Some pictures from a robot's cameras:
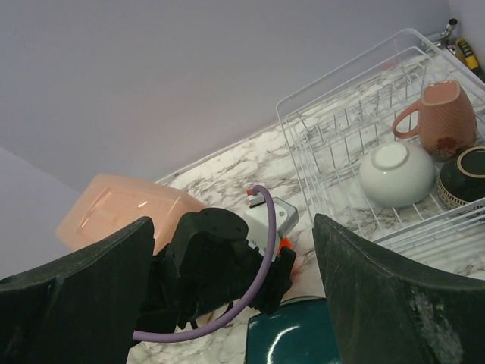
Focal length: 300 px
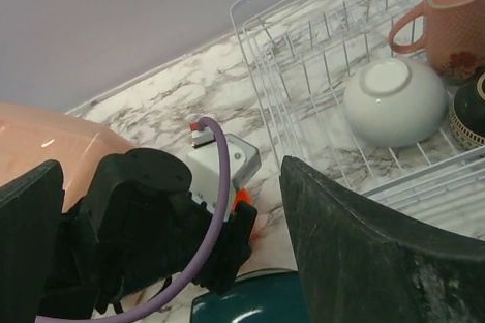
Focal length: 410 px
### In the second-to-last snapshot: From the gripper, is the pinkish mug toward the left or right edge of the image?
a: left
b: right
b

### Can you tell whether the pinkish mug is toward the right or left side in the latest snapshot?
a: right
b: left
a

